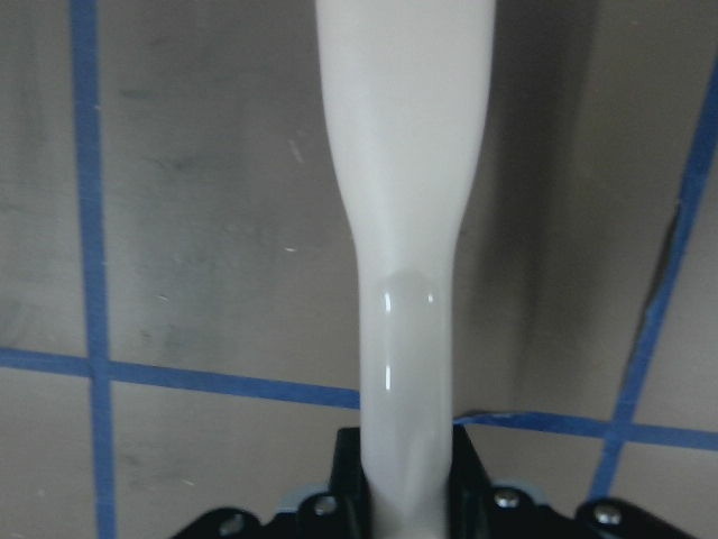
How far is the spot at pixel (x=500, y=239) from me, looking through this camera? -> 0.210 metres
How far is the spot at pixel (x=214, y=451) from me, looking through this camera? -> 0.245 metres
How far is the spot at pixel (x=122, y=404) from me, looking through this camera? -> 0.238 metres
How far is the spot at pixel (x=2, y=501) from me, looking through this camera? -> 0.257 metres
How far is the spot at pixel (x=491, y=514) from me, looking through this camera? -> 0.108 metres
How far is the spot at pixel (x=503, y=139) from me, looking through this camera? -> 0.198 metres
